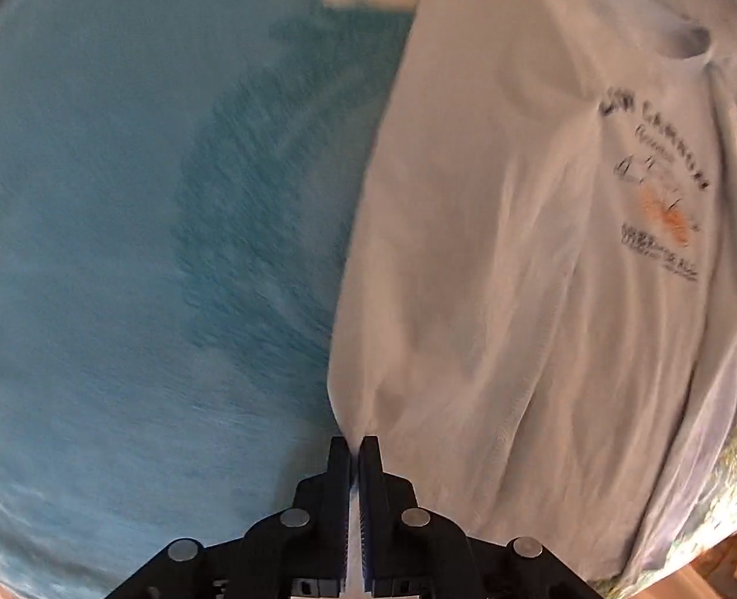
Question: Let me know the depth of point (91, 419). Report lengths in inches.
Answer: Roughly 3.9 in

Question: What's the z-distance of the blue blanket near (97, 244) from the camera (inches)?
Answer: Roughly 3.8 in

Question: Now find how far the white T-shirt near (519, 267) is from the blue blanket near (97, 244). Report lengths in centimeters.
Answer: Roughly 14.6 cm

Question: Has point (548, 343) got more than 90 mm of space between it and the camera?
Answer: Yes

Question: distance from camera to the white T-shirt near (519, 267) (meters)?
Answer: Roughly 0.121 m

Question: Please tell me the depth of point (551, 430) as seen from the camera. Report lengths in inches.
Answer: Roughly 5.1 in

